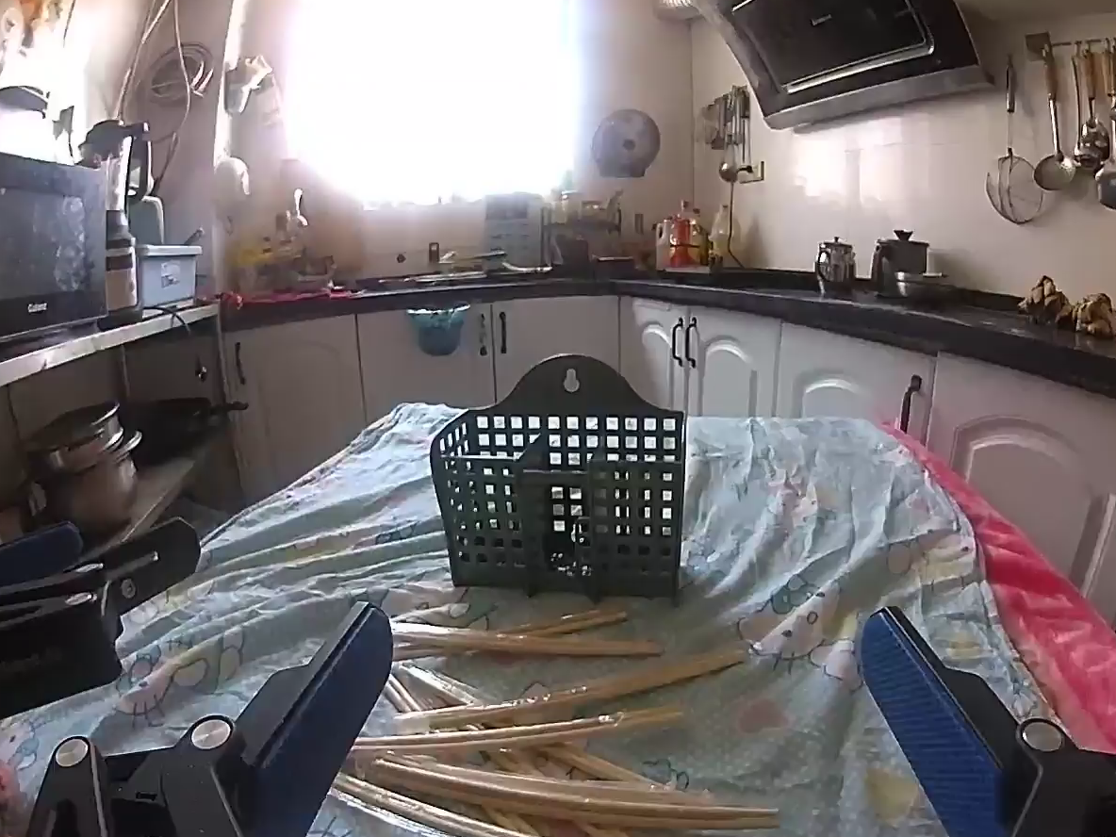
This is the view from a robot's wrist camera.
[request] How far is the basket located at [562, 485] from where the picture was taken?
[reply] Roughly 390 mm from the viewpoint.
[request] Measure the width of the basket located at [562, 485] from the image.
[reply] Around 176 mm across.
